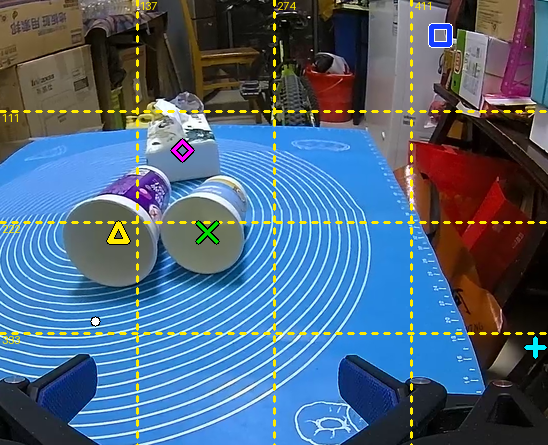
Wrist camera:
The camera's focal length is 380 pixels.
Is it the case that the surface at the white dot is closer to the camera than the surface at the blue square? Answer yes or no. yes
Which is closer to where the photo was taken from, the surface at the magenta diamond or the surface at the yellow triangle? the surface at the yellow triangle
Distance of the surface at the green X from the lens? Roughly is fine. 0.30 m
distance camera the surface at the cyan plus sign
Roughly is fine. 0.63 m
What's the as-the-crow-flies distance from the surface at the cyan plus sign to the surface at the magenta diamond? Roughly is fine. 0.76 m
